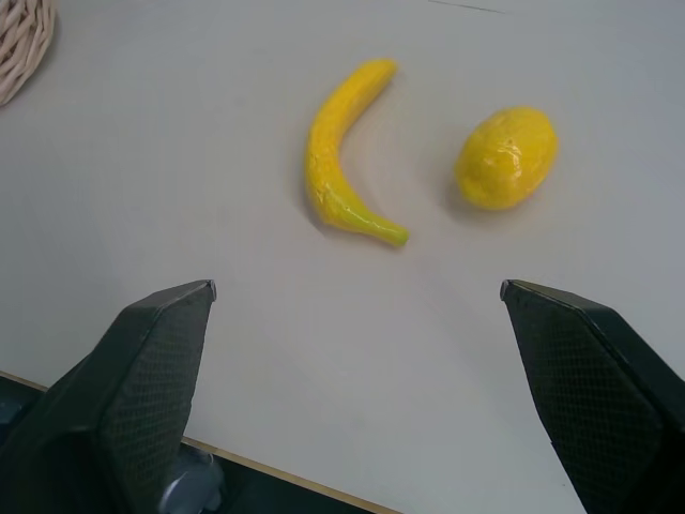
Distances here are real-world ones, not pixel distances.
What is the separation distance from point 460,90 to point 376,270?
0.496ft

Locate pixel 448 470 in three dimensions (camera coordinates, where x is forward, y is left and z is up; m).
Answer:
(0.216, -0.058, -0.110)

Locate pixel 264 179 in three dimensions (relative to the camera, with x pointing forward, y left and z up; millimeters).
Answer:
(305, 52, 56)

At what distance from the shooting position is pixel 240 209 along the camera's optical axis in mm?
296

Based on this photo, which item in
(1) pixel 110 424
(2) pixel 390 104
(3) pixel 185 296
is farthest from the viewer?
(2) pixel 390 104

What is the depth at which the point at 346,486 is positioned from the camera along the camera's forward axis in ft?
0.729

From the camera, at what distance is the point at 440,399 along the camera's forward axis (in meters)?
0.228

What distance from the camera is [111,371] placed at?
0.200 ft

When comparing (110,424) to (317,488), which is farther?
(317,488)

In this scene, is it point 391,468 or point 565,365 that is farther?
point 391,468

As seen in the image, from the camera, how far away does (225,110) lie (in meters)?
0.335

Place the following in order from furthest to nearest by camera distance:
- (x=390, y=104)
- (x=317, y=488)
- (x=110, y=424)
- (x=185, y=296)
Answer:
(x=390, y=104) > (x=317, y=488) > (x=185, y=296) > (x=110, y=424)

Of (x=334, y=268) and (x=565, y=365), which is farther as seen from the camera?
(x=334, y=268)

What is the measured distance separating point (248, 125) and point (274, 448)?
229 mm

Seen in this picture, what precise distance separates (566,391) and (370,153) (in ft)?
0.806

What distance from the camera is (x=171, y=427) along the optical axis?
7.5 centimetres

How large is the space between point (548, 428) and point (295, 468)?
0.588 feet

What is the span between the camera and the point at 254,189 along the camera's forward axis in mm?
302

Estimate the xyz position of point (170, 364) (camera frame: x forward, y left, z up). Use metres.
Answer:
(0.076, 0.030, -0.019)

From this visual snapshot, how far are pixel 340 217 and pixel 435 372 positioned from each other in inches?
4.16

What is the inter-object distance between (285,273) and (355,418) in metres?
0.097

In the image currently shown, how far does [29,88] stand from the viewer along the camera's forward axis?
0.370m

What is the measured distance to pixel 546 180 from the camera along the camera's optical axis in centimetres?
26.3
